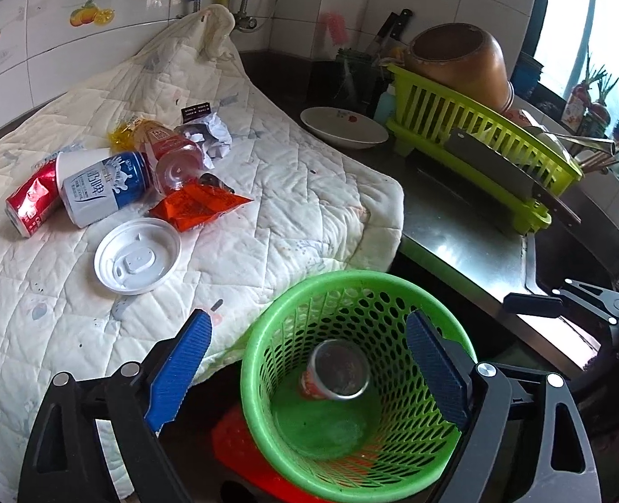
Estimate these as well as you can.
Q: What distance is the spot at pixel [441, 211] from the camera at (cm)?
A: 41.2 centimeters
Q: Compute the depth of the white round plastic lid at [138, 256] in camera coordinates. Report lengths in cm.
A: 24.5 centimeters
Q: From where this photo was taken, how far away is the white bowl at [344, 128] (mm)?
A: 553 millimeters
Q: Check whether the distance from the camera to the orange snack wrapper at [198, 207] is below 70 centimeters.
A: yes
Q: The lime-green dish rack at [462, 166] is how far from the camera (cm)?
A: 43.7 centimeters
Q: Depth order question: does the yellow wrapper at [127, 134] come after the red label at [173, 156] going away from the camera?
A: yes
